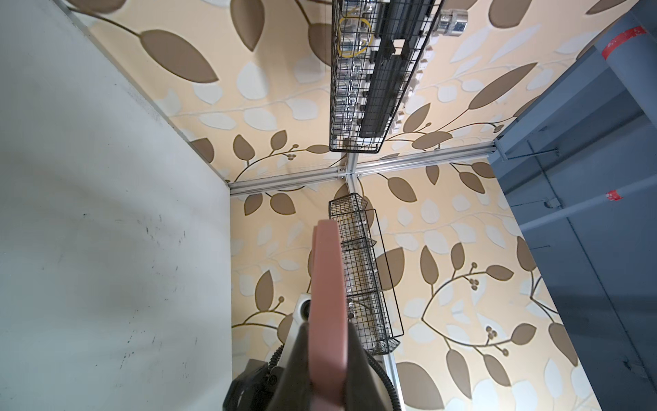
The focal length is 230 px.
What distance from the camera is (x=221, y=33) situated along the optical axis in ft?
1.20

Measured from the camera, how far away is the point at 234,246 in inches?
29.40

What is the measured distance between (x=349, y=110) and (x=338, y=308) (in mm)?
300

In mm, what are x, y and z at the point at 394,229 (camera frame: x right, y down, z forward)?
(219, 73, 756)

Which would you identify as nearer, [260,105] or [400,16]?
[400,16]

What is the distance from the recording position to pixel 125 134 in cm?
34.6

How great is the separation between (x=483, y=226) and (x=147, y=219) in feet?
2.95

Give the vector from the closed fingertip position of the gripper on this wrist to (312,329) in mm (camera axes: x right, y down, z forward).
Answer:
(-4, -17, -27)

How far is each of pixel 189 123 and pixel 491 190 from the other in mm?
947

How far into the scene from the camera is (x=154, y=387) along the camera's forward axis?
33.0 cm

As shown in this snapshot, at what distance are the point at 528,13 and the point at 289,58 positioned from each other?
0.45 m

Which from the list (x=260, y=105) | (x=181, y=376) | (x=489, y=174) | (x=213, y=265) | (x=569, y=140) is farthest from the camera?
(x=569, y=140)

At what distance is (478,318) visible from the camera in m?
0.67

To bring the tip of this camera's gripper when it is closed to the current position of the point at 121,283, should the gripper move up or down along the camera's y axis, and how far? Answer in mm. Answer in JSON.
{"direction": "down", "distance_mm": 45}

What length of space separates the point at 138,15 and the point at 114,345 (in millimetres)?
417

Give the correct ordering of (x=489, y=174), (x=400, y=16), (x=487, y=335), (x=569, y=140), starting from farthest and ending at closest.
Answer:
(x=569, y=140) → (x=489, y=174) → (x=487, y=335) → (x=400, y=16)

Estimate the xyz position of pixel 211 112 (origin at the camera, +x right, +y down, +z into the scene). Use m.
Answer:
(-0.254, -0.191, 0.502)

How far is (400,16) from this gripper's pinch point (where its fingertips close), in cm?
27.6

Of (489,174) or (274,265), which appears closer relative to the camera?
(274,265)

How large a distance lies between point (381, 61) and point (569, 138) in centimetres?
323.8

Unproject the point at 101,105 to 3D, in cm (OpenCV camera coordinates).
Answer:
(-31.1, -12.9, 31.4)

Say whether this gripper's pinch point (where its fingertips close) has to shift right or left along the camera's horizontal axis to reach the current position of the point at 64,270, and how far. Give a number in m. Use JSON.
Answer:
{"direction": "left", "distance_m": 0.274}

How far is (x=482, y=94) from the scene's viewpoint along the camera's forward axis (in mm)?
600

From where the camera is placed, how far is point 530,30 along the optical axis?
45.4 centimetres

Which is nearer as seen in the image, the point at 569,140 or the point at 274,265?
the point at 274,265

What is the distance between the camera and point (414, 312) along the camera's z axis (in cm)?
67.2

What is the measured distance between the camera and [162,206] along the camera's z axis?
40.4 centimetres
